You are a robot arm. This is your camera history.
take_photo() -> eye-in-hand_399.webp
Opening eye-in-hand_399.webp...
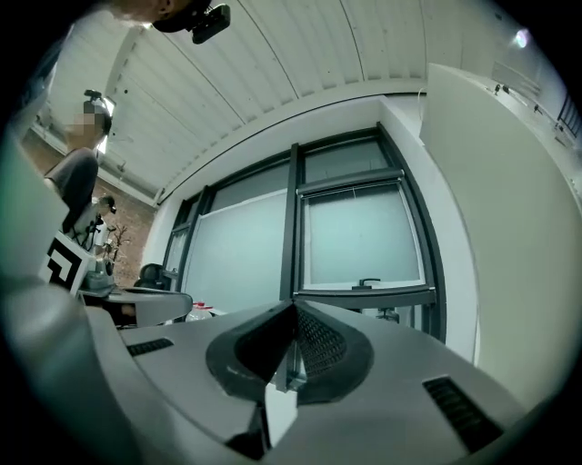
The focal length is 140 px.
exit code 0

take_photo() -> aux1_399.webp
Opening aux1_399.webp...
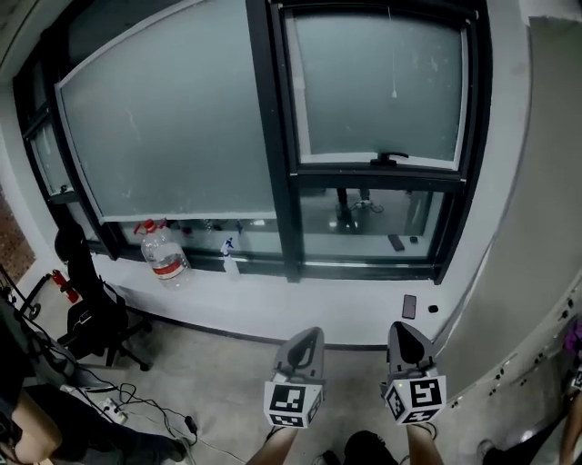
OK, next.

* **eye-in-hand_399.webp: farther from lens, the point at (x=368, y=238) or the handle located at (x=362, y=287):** the point at (x=368, y=238)
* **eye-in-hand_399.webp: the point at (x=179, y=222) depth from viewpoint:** 2.22 m
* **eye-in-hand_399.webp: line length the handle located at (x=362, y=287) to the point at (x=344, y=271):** 0.15 m
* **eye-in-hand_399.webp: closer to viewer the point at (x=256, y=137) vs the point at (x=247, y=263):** the point at (x=247, y=263)
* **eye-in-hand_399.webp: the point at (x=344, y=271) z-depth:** 0.83 m
